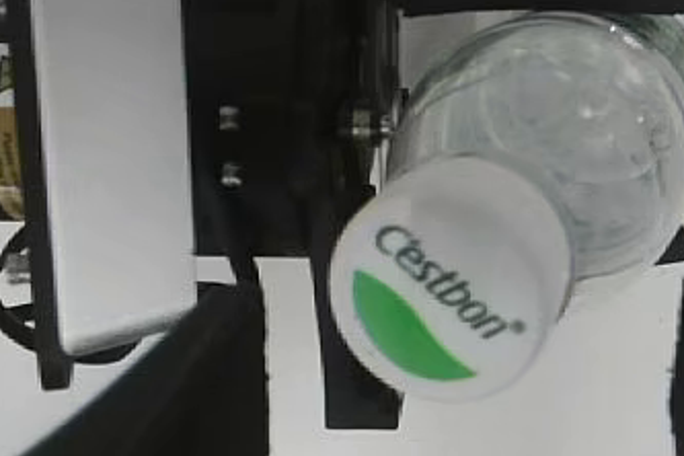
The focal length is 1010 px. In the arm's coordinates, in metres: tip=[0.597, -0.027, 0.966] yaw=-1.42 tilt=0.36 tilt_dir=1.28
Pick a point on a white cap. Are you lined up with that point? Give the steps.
White cap: at (450, 272)
Going straight down, the gripper lands at: (487, 331)
Offset right in the image ≈ -0.005 m
Offset up in the image ≈ 0.008 m
Image right, in the arm's axes = (cos(yaw), sin(yaw)) = (cos(-1.42), sin(-1.42)) = (0.150, -0.989)
Image up, in the arm's axes = (-sin(yaw), cos(yaw)) = (0.989, 0.150)
Move = offset right · image right + offset up · image up = -0.005 · (0.150, -0.989) + 0.008 · (0.989, 0.150) = (0.007, 0.006) m
New position = tip + move = (0.597, -0.027) + (0.007, 0.006) = (0.604, -0.021) m
Length of the move = √(0.007² + 0.006²) = 0.009 m
Lined up (within 0.02 m)? 0.009 < 0.02, so yes
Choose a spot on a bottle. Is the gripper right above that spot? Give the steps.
Bottle: at (547, 144)
Going straight down, the gripper lands at: (487, 331)
Offset right in the image ≈ -0.004 m
Offset up in the image ≈ 0.011 m
Image right, in the arm's axes = (cos(yaw), sin(yaw)) = (cos(-1.42), sin(-1.42)) = (0.150, -0.989)
Image up, in the arm's axes = (-sin(yaw), cos(yaw)) = (0.989, 0.150)
Move = offset right · image right + offset up · image up = -0.004 · (0.150, -0.989) + 0.011 · (0.989, 0.150) = (0.010, 0.006) m
New position = tip + move = (0.597, -0.027) + (0.010, 0.006) = (0.607, -0.021) m
Length of the move = √(0.010² + 0.006²) = 0.012 m
Lined up (within 0.02 m)? 0.012 < 0.02, so yes
